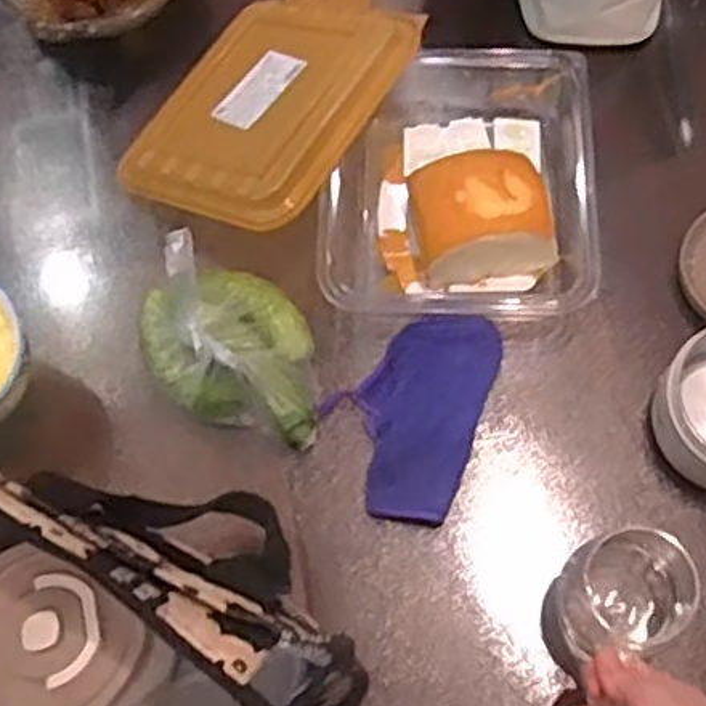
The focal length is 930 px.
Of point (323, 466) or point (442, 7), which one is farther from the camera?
point (442, 7)

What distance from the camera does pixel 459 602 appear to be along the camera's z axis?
0.697m

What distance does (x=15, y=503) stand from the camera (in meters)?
0.484

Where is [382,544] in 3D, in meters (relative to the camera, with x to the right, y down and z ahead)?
(0.024, 0.147, 0.721)

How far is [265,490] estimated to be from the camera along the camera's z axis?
2.470 ft

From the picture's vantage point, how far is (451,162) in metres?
0.718

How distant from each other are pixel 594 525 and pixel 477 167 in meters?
0.290

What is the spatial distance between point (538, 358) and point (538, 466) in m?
0.086

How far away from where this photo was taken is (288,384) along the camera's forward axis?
70.6 cm

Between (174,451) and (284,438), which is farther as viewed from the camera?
(174,451)

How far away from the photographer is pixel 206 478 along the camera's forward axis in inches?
30.11

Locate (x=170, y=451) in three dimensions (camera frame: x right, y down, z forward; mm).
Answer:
(-148, 81, 792)

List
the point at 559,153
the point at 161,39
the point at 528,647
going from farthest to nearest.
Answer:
1. the point at 161,39
2. the point at 559,153
3. the point at 528,647

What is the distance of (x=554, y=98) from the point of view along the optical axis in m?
0.760

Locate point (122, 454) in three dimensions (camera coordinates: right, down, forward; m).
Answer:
(-0.188, 0.084, 0.794)

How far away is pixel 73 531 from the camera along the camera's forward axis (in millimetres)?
482

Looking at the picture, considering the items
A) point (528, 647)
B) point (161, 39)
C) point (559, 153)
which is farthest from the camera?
point (161, 39)

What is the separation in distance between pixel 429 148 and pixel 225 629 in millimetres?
476

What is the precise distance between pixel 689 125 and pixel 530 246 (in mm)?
282

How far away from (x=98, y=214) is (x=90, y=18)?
17.4cm

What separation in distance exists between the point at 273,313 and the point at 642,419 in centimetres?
29.8

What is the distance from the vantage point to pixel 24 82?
36.36 inches

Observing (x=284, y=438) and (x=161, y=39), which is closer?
(x=284, y=438)
